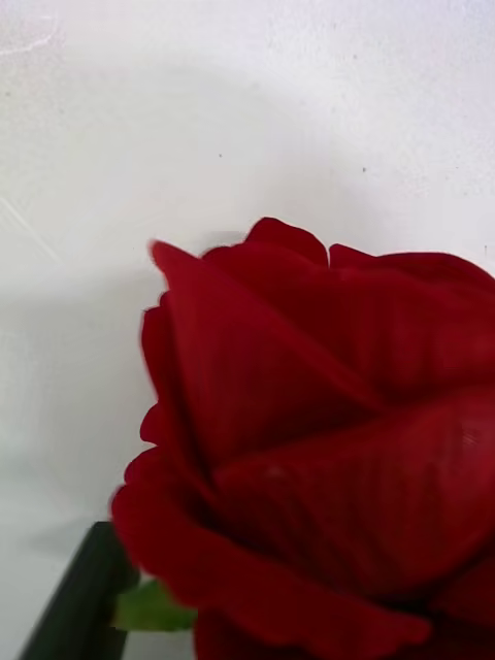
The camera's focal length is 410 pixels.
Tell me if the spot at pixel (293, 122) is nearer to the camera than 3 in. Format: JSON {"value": false}
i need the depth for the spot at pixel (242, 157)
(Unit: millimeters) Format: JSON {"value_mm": 97}
